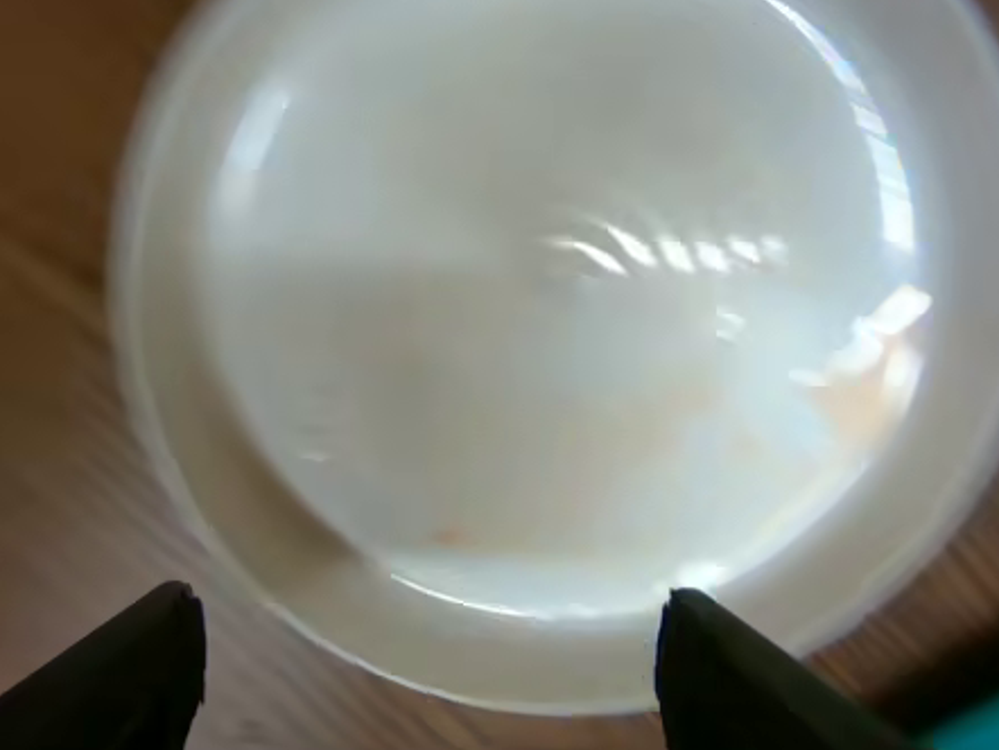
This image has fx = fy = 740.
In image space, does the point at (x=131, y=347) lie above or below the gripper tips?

Above.

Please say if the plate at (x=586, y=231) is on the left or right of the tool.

Right.

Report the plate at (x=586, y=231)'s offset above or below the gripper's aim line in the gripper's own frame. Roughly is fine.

Up by 24 millimetres.

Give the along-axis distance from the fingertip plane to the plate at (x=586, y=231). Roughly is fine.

98 millimetres.

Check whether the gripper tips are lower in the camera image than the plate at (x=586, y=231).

Yes.

